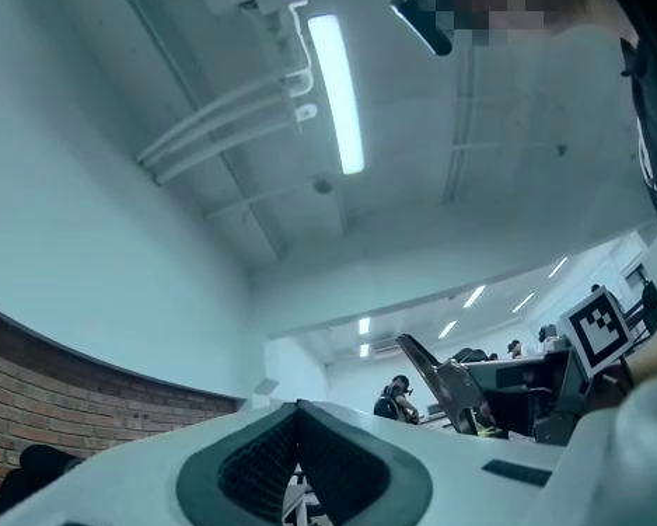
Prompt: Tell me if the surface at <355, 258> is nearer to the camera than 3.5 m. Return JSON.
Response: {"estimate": true}

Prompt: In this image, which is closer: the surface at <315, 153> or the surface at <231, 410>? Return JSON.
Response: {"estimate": "surface at <231, 410>"}

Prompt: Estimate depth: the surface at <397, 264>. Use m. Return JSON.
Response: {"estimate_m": 2.56}

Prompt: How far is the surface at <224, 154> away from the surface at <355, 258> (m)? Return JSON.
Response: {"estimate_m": 1.84}

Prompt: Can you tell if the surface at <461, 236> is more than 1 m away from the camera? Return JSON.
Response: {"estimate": true}

